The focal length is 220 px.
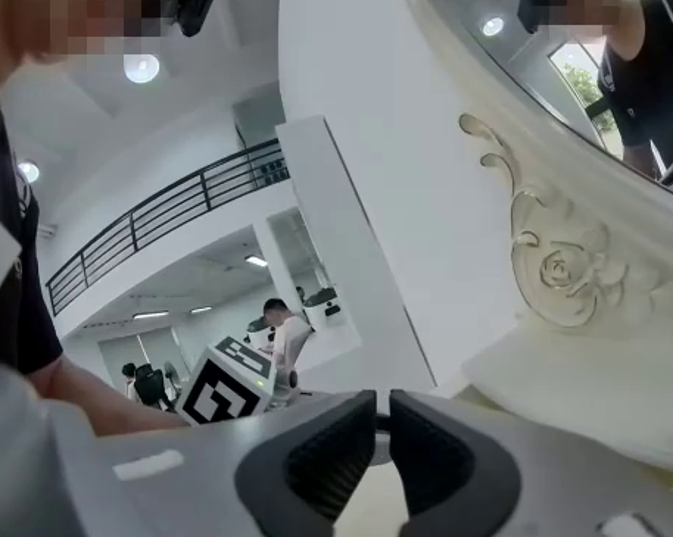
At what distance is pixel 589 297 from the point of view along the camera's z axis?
13.9 centimetres

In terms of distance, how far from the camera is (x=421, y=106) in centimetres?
35.2

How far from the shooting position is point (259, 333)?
2.33 meters

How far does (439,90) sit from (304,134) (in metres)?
0.95

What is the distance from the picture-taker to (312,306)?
2431 millimetres

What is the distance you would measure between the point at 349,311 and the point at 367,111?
79.1 cm

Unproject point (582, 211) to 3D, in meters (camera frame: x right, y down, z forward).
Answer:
(0.229, -0.061, 0.129)

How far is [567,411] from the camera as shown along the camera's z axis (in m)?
0.11

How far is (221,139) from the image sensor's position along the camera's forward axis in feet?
12.83

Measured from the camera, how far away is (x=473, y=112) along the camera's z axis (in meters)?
0.21

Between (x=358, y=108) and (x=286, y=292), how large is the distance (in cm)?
283.6

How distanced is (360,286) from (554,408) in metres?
0.90

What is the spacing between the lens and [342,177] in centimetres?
106.7

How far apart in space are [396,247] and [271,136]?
521.8cm

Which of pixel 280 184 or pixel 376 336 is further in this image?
pixel 280 184

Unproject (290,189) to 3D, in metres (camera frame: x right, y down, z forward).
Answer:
(-0.734, -1.239, 3.444)

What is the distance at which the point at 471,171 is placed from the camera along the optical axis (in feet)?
0.99

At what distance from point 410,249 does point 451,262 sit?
0.754 feet

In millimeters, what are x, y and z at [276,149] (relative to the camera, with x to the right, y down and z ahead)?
(-1162, -2178, 3891)

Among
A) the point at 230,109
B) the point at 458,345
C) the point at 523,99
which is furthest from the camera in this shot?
the point at 230,109

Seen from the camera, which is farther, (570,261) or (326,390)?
(326,390)

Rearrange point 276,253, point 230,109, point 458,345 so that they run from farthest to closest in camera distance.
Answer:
point 230,109, point 276,253, point 458,345

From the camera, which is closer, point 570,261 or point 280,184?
point 570,261
